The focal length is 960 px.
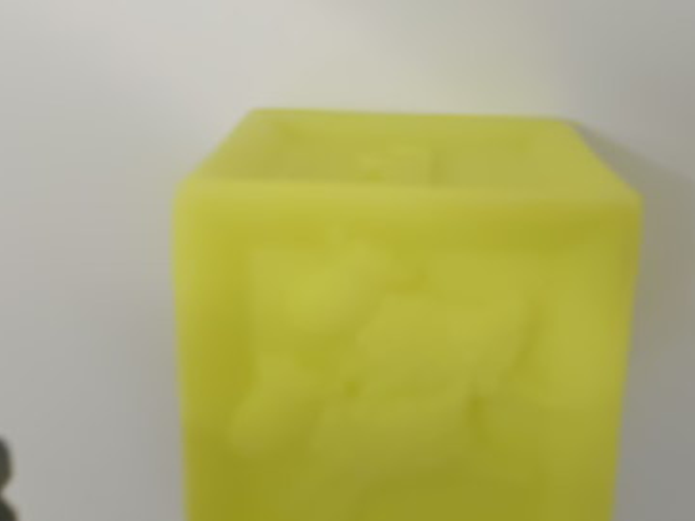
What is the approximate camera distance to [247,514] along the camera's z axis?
0.420ft

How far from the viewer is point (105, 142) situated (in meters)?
0.164

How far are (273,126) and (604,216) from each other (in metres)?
0.057

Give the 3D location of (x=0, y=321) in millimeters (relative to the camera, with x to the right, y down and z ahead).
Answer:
(-61, 11, 175)

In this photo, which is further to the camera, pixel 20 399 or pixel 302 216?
pixel 20 399

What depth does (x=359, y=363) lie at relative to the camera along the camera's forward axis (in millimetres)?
120

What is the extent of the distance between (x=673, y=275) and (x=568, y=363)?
0.053m

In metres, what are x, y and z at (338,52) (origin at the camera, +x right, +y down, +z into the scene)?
(-0.001, -0.034, 0.156)

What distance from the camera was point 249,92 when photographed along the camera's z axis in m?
0.159

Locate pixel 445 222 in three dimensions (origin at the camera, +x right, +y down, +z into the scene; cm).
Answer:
(1.2, -0.5, 11.4)

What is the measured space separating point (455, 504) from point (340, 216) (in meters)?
0.042

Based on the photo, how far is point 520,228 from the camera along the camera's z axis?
0.115 metres

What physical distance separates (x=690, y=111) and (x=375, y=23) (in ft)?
0.175

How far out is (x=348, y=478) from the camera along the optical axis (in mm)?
125

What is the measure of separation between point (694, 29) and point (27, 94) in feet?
0.357

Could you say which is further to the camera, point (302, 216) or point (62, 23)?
point (62, 23)

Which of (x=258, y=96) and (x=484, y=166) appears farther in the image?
(x=258, y=96)

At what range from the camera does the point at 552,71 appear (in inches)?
6.09

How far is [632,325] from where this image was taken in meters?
0.167

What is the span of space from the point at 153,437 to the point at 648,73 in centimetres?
10.8

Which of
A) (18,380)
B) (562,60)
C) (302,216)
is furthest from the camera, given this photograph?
(18,380)

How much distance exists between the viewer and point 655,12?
0.493 feet

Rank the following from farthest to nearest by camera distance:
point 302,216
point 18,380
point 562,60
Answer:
point 18,380 → point 562,60 → point 302,216
